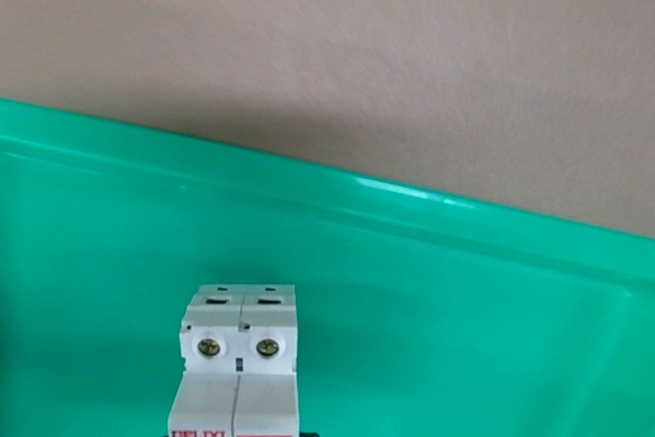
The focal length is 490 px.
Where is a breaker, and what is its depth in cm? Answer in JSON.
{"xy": [235, 409], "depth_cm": 13.9}
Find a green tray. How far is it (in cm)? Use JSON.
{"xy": [486, 355], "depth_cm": 22.2}
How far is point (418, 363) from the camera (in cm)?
22.6
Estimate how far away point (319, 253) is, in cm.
21.1
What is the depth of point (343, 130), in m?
0.19
